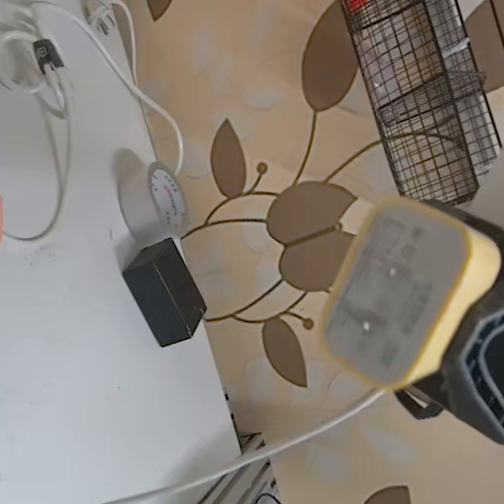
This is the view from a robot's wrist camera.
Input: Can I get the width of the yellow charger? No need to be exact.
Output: 4 centimetres
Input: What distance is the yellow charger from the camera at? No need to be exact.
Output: 15 centimetres
